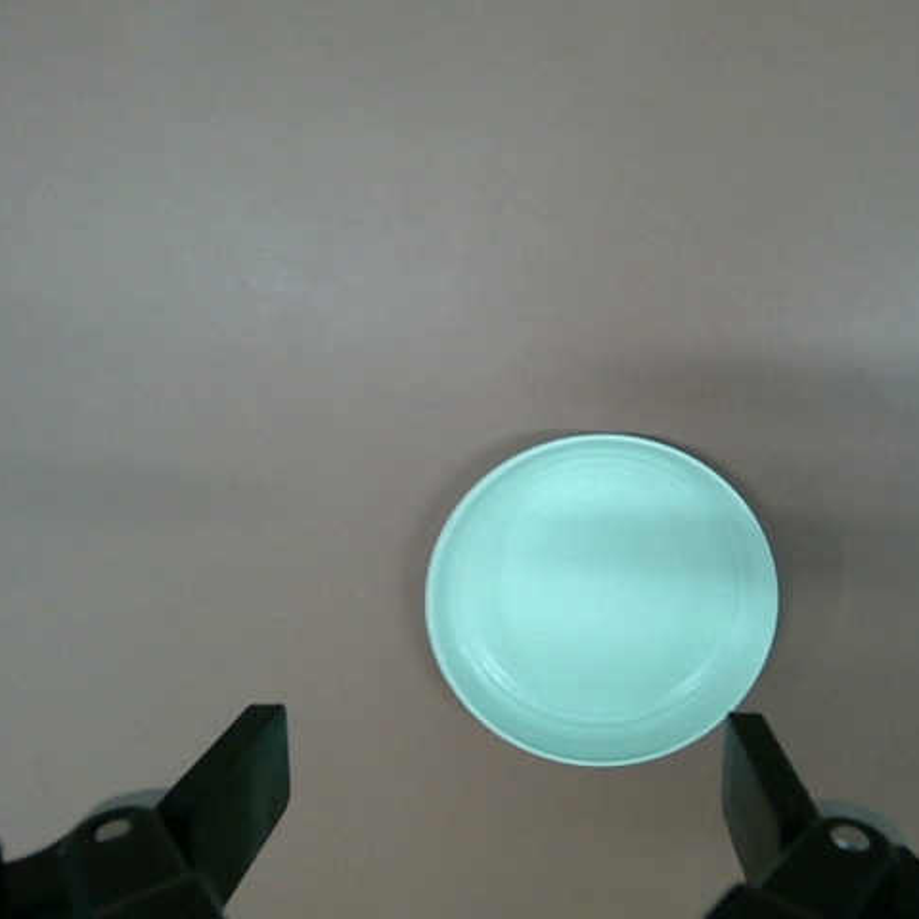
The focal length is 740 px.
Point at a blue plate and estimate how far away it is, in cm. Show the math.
Pixel: (600, 598)
Edges: (427, 600), (776, 600)
Apparent size = 776 − 427 = 349 px
Physical size ≈ 19.9 cm
Distance from the camera = focal length × physical size / apparent size = 740 × 19.9 / 349 = 42.2 cm
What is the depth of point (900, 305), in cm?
41.8
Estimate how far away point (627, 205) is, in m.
0.409
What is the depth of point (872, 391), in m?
0.427
